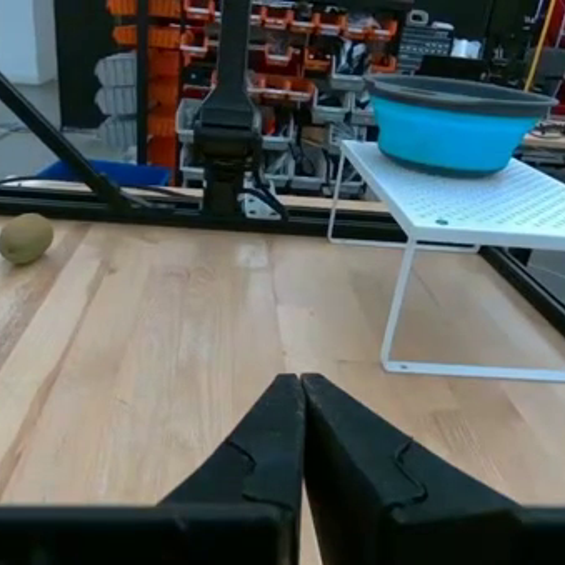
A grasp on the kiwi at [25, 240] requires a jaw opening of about 6 cm.
